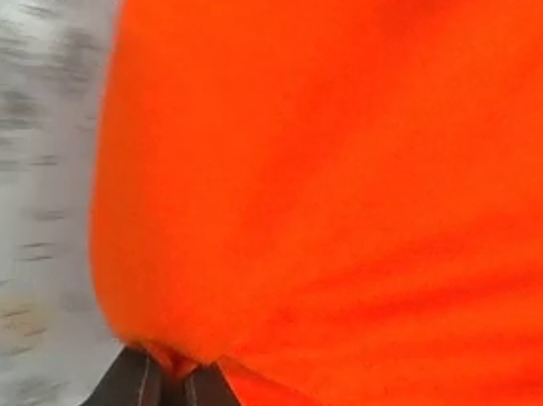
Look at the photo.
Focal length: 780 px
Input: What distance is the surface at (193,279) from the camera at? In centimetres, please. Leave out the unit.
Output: 16.1
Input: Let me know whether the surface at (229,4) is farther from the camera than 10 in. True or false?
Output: False.
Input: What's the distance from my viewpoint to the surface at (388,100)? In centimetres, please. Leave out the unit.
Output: 17.5
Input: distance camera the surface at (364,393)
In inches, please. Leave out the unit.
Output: 6.9
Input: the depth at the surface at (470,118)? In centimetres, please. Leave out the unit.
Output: 17.9
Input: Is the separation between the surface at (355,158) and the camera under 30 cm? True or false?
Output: True.
